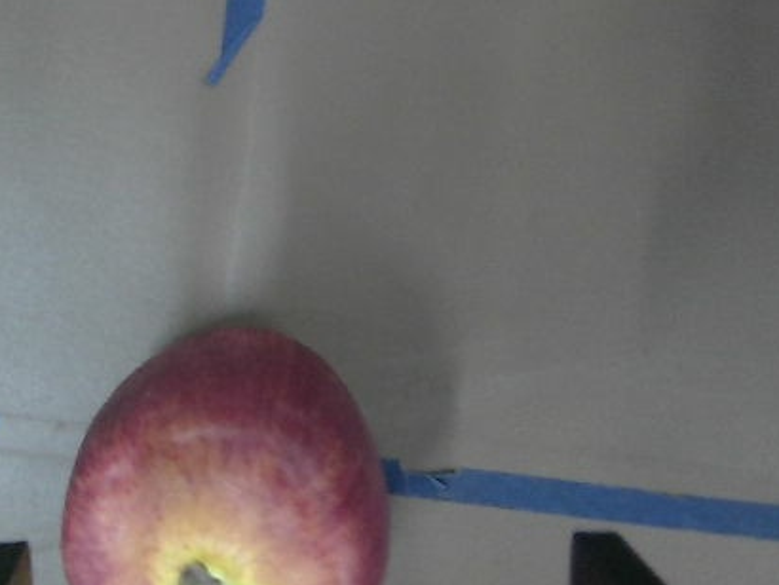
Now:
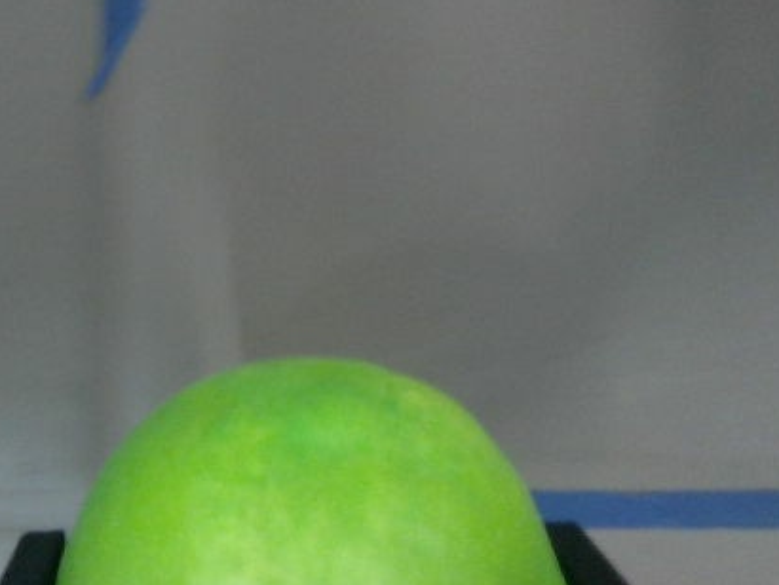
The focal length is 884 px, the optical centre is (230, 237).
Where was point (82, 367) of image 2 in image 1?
[180, 325]
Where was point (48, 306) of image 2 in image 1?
[156, 267]
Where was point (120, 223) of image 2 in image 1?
[231, 200]
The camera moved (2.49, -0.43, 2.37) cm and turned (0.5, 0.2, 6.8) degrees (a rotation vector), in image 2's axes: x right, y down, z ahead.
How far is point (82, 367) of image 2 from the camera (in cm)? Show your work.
Match in image 1: (180, 325)
Lens distortion: small
Without the rotation = (180, 325) rotated by (-0.5, -0.2, -6.8) degrees = (188, 338)
Shift in x = 188 - 82 = 106 px
Pixels from centre = 188 - 230 = -42 px
Depth = (focal length * move right - pixels from centre * move ahead) / shift = (884 * 2.49 - (-42) * 2.37) / 106 = (2201.16 - (-99.54)) / 106 = 2300.7 / 106 = 21.7 cm
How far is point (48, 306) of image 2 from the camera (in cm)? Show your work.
Match in image 1: (156, 267)
Lens distortion: small
Without the rotation = (156, 267) rotated by (-0.5, -0.2, -6.8) degrees = (157, 283)
Shift in x = 157 - 48 = 109 px
Pixels from centre = 157 - 230 = -73 px
Depth = (focal length * move right - pixels from centre * move ahead) / shift = (884 * 2.49 - (-73) * 2.37) / 109 = (2201.16 - (-173.01)) / 109 = 2374.17 / 109 = 21.8 cm
